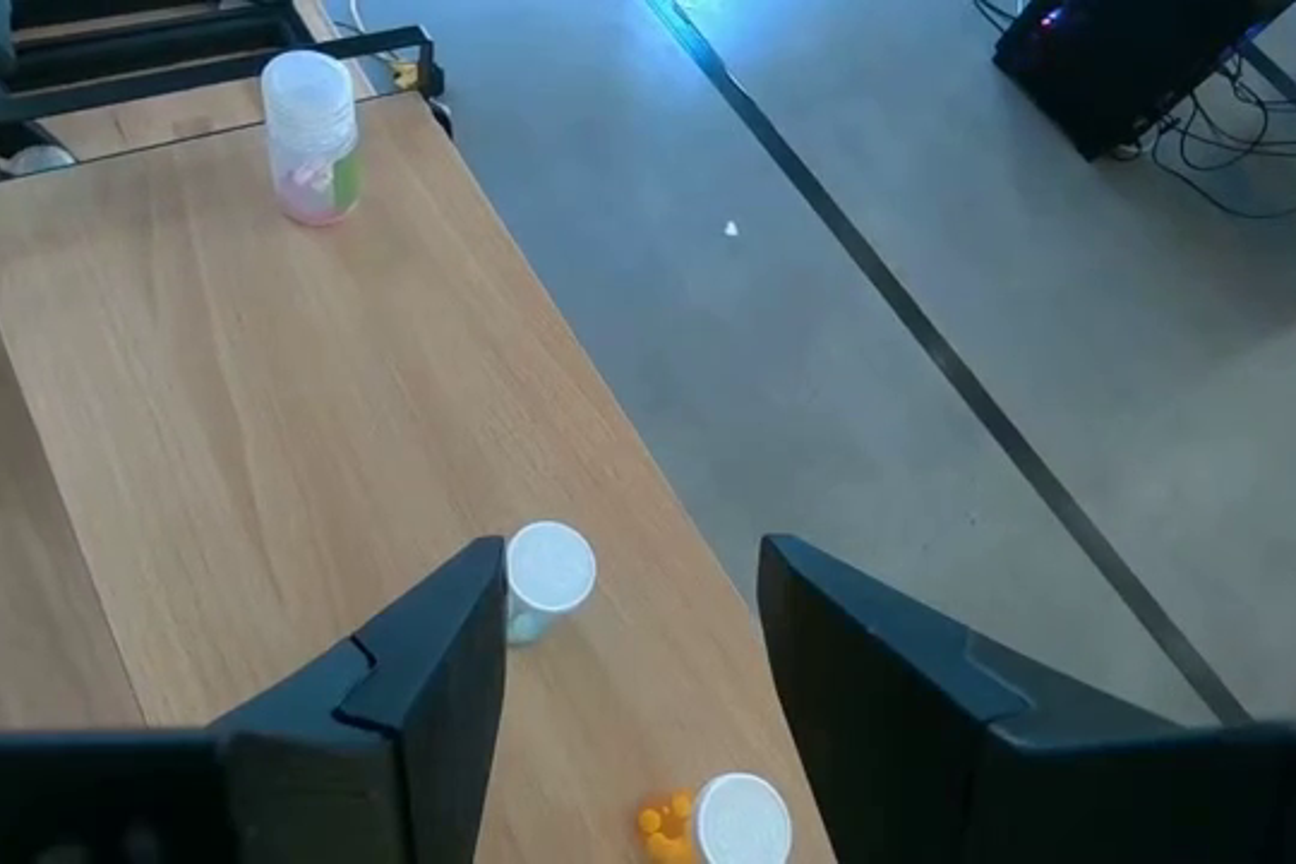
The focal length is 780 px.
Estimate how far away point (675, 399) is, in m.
1.56
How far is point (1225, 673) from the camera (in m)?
1.56
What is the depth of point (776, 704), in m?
0.28
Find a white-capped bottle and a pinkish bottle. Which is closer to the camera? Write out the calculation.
White-capped bottle: at (548, 584), depth ~ 22.4 cm
Pinkish bottle: at (308, 135), depth ~ 29.1 cm
Depths: 22.4 < 29.1
Closer: white-capped bottle
